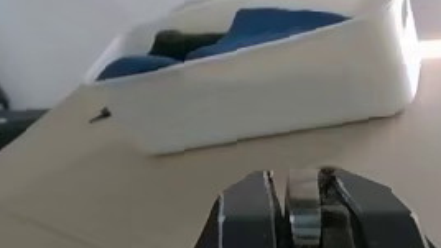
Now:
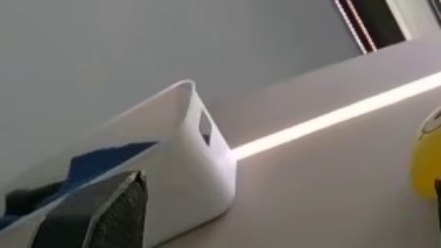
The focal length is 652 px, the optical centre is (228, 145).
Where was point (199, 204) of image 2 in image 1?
[376, 98]
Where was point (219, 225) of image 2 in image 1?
[391, 127]
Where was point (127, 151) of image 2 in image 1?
[305, 19]
